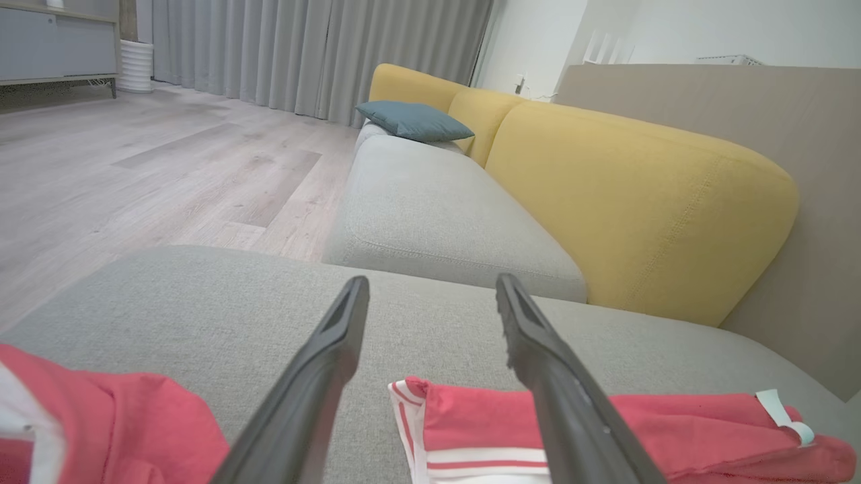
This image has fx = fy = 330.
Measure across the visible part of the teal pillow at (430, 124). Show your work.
Real size ≈ 65.0 cm
Opposite edges: (355, 108), (474, 134)
Size in pixels = √((474 − 355)² + (134 − 108)²) = 122 px
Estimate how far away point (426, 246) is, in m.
0.63
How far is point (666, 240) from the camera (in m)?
0.62
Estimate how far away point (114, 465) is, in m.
0.12
